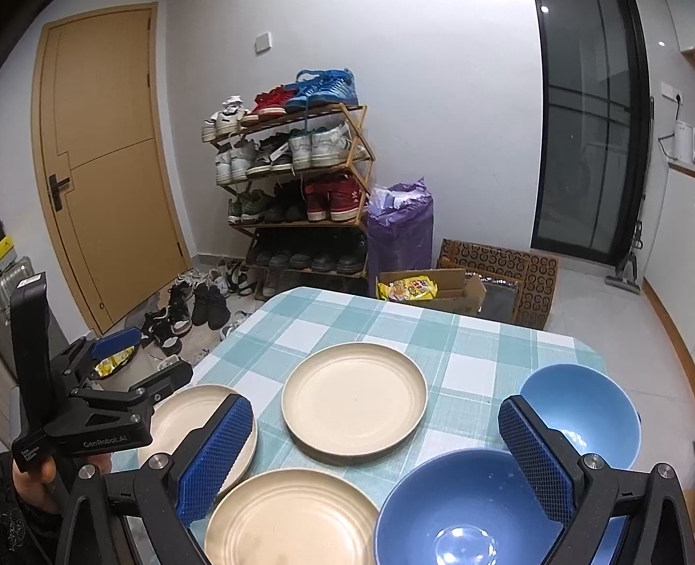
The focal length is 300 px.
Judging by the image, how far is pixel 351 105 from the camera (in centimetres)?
96.6

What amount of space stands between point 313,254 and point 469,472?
1138 millimetres

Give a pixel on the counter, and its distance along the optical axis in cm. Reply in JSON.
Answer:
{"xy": [479, 338], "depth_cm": 47.1}

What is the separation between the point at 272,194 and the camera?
1389 millimetres

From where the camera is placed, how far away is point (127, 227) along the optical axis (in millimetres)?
1550

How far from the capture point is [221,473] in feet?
0.259

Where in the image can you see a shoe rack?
[298,182]

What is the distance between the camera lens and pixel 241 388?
1.417 feet

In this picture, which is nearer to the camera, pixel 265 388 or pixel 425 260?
pixel 265 388

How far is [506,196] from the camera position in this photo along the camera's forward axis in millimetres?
994

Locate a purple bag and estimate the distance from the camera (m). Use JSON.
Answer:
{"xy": [401, 231], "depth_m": 0.947}

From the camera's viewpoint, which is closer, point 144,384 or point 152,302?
point 144,384

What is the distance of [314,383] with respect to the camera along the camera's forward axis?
0.421 meters

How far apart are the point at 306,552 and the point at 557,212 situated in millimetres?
1933

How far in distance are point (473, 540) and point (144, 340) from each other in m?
1.588

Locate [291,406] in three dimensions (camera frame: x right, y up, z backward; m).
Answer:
(-0.080, -0.167, -0.380)

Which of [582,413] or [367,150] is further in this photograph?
[367,150]

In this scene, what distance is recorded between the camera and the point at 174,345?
1.197 m

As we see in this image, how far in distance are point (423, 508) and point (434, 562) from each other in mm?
62

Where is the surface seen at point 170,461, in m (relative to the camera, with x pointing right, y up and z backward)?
(-0.053, -0.049, -0.064)
